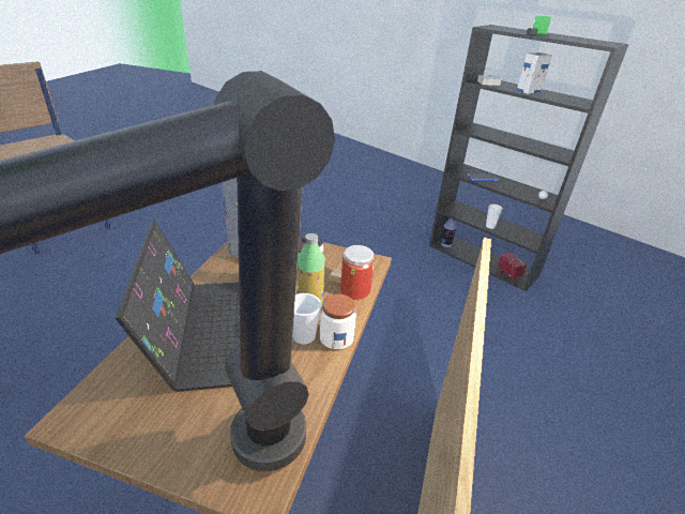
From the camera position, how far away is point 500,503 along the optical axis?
4.546ft

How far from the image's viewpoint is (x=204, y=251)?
2.451 m

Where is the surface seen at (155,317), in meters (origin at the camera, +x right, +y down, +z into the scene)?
(-0.380, 0.123, 0.895)

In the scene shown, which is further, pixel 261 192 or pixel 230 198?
pixel 230 198

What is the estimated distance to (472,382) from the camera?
798 millimetres

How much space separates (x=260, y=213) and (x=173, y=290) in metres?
0.595

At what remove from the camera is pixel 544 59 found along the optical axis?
6.217 feet

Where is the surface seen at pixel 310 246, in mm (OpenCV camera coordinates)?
(-74, -24, 1036)

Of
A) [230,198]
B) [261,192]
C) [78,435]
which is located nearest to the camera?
[261,192]

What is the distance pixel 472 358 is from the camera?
0.848m

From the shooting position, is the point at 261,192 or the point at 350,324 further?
the point at 350,324

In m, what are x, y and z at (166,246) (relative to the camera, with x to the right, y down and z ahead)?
(-0.424, -0.024, 1.058)

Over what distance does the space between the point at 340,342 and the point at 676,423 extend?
151.1cm

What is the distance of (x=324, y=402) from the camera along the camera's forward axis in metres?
0.894

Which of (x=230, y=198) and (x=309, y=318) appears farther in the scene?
(x=230, y=198)

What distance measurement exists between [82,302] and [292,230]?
1901mm

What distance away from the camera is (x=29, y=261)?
2282 millimetres

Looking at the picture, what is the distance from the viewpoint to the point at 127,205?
43.4 cm

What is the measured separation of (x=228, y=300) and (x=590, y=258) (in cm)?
230.8

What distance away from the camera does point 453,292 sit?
89.09 inches

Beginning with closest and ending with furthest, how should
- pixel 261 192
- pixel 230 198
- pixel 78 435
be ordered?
pixel 261 192 < pixel 78 435 < pixel 230 198

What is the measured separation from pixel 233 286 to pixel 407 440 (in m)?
0.860

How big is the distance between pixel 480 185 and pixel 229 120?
6.506ft
